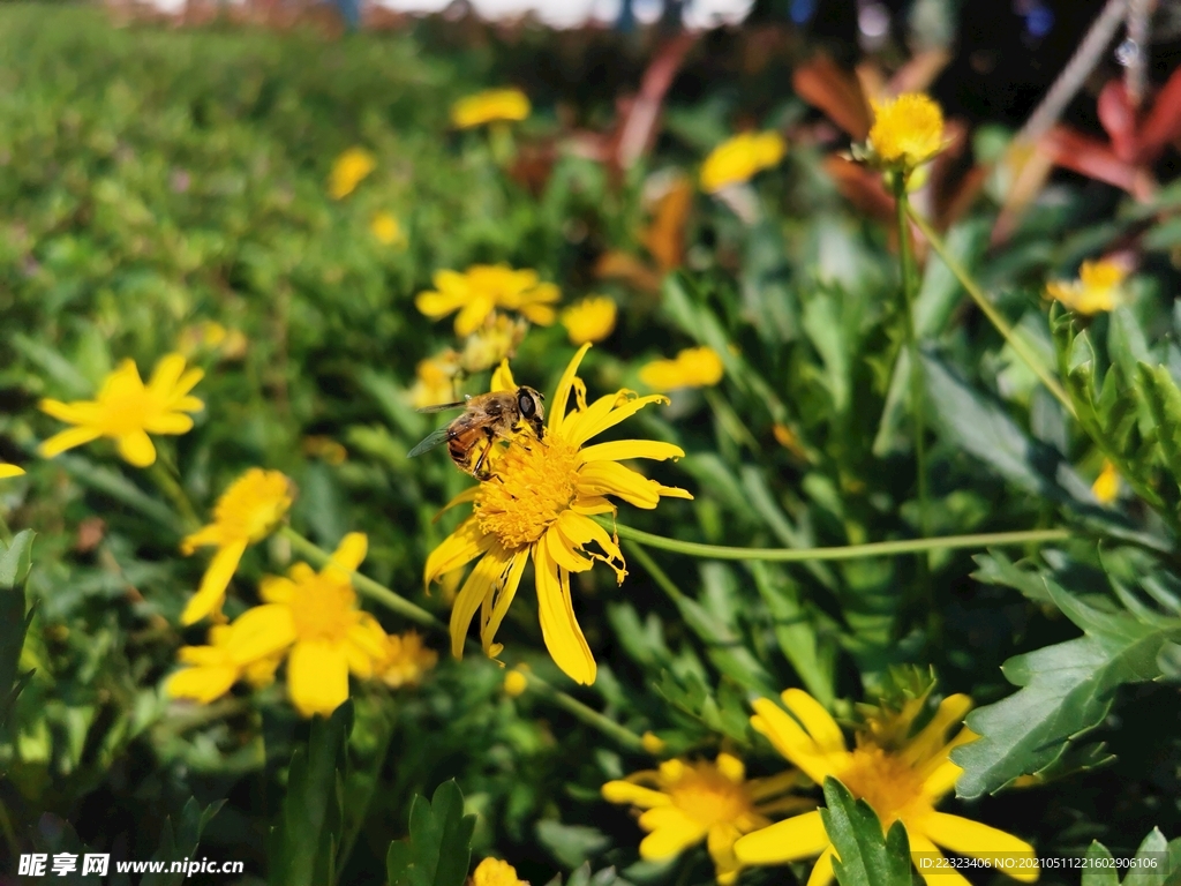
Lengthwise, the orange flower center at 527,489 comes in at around 14 millimetres.
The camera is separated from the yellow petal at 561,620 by 131 millimetres.
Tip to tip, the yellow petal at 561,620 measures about 16 millimetres.
